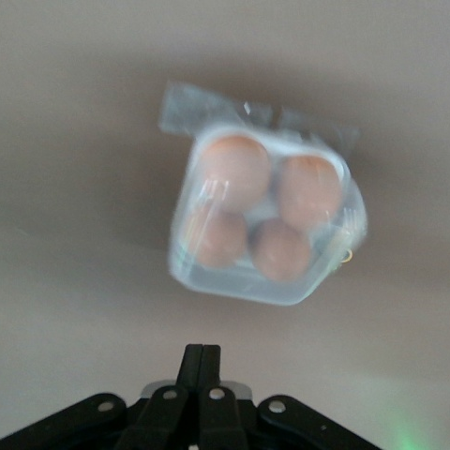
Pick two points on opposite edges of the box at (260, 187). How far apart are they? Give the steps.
True size ≈ 14.4 cm
Endpoints: (241, 299), (274, 109)
Apparent size = √((274 − 241)² + (299 − 109)²) = 193 px
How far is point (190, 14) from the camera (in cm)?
19.5
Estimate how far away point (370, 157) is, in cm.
25.4
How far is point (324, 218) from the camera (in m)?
0.226
